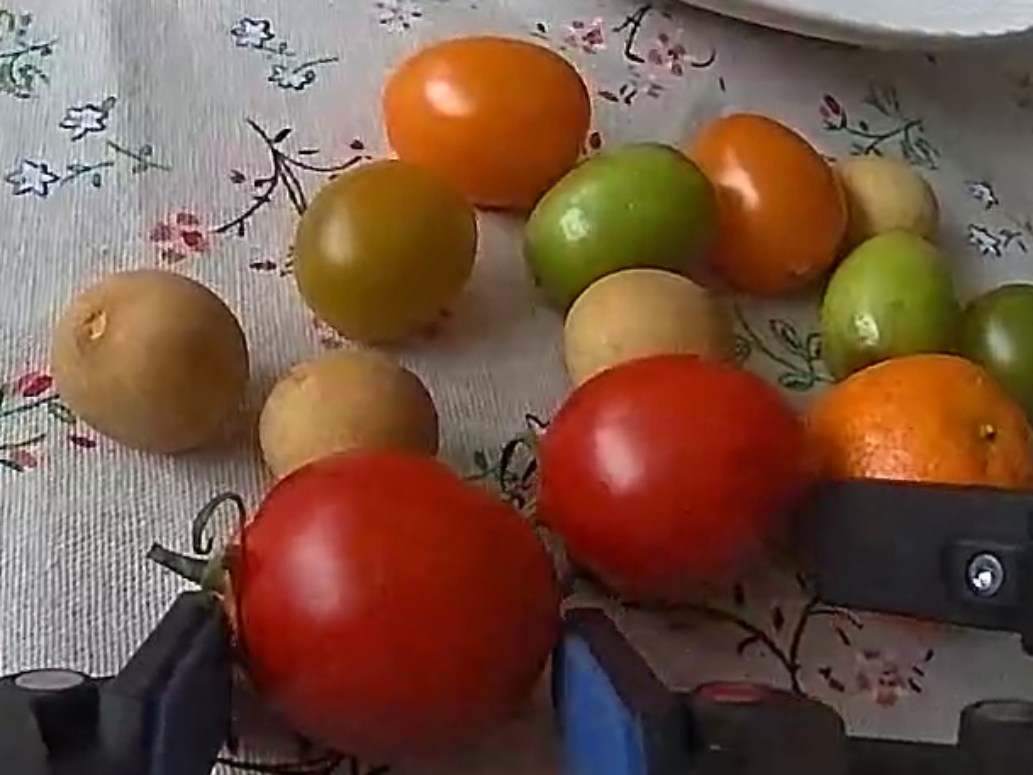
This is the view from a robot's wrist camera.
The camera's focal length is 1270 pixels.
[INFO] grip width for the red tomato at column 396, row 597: 3.8 centimetres
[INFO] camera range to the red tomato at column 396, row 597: 13.5 centimetres
